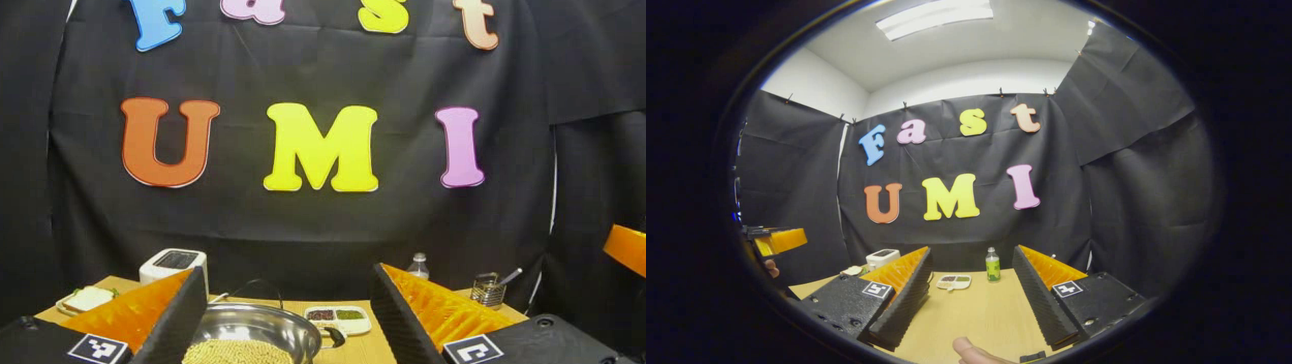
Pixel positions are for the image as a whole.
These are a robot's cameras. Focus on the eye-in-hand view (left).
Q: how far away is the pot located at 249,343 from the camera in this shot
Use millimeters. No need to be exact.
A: 568 millimetres
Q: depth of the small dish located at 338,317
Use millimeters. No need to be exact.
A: 757 millimetres
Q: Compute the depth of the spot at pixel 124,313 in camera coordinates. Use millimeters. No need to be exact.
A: 99 millimetres
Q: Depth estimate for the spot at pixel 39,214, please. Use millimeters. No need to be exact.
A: 734 millimetres
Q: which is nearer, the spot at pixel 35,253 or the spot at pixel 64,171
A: the spot at pixel 35,253
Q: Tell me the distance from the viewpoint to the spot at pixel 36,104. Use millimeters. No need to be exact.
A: 709 millimetres
